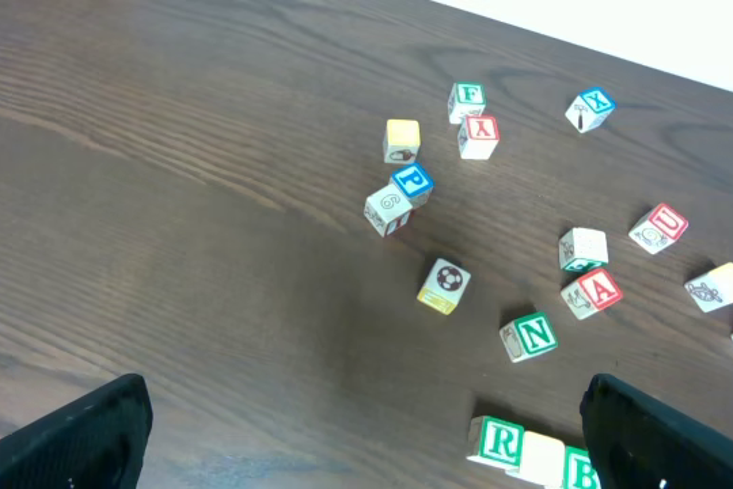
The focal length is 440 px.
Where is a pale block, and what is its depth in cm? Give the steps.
Location: (445, 284)
Opposite edges: (434, 307), (454, 265)
Apparent size = √((454 - 434)² + (307 - 265)²) = 47 px
Physical size ≈ 3.8 cm
Distance from the camera = focal length × physical size / apparent size = 440 × 3.8 / 47 = 35.6 cm
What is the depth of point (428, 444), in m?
0.330
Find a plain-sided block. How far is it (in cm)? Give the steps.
Location: (720, 287)
Opposite edges: (711, 270), (727, 305)
Apparent size = √((727 - 711)² + (305 - 270)²) = 38 px
Physical size ≈ 3.2 cm
Distance from the camera = focal length × physical size / apparent size = 440 × 3.2 / 38 = 37.1 cm
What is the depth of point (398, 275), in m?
0.387
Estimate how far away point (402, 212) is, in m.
0.380
